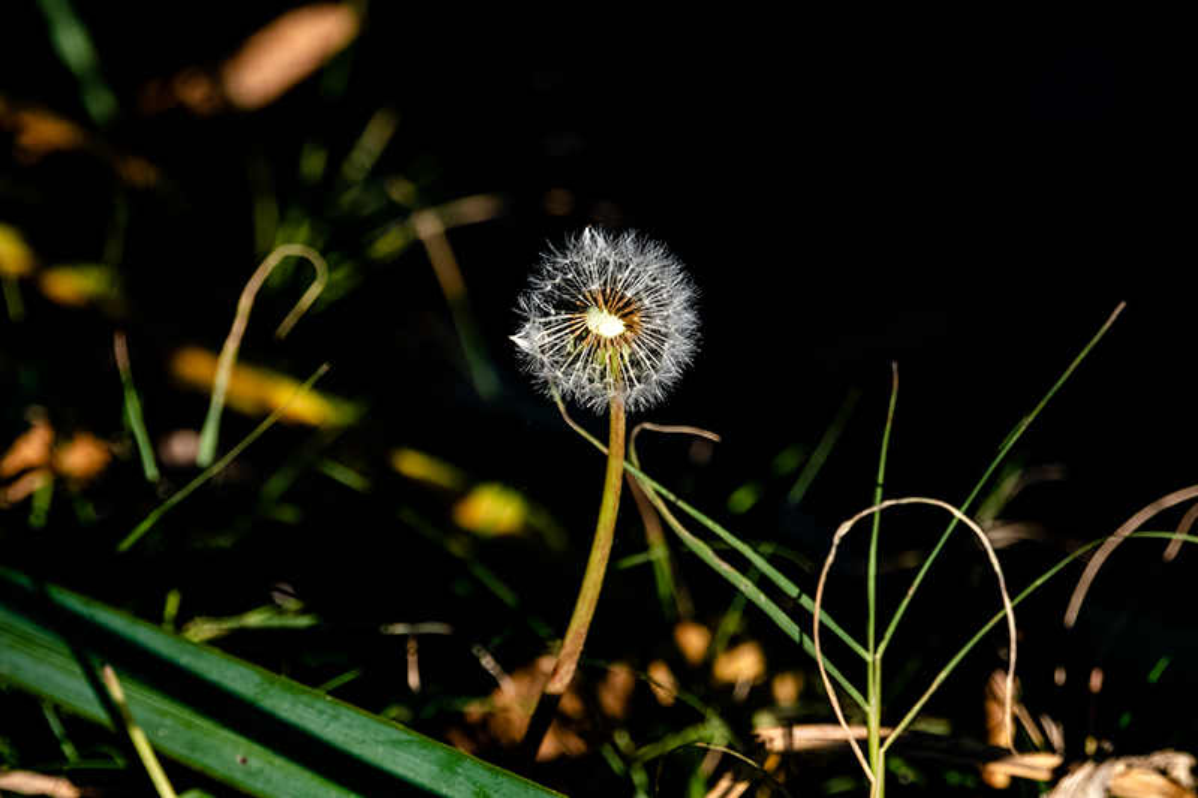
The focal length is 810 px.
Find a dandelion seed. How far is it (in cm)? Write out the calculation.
Location: (608, 321)
Endpoints: (517, 352), (697, 291)
Size in pixels = √((697 - 517)² + (352 - 291)²) = 190 px
Real size ≈ 4.0 cm
Depth = focal length × real size / size in pixels = 810 × 4.0 / 190 = 17.1 cm
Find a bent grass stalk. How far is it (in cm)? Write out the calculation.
Location: (875, 701)
Endpoints: (872, 794), (938, 500)
Size in pixels = √((938 - 872)² + (794 - 500)²) = 301 px
Real size ≈ 6.1 cm
Depth = focal length × real size / size in pixels = 810 × 6.1 / 301 = 16.4 cm
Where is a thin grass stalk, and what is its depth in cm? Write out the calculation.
Location: (872, 605)
Endpoints: (878, 794), (893, 363)
Size in pixels = √((893 - 878)² + (794 - 363)²) = 431 px
Real size ≈ 9.0 cm
Depth = focal length × real size / size in pixels = 810 × 9.0 / 431 = 16.9 cm
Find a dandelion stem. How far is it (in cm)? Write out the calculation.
Location: (583, 598)
Endpoints: (526, 771), (622, 400)
Size in pixels = √((622 - 526)² + (771 - 400)²) = 383 px
Real size ≈ 8.0 cm
Depth = focal length × real size / size in pixels = 810 × 8.0 / 383 = 16.9 cm
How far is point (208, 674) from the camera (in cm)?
17.4
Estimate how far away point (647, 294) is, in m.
0.168
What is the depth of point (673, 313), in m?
0.170
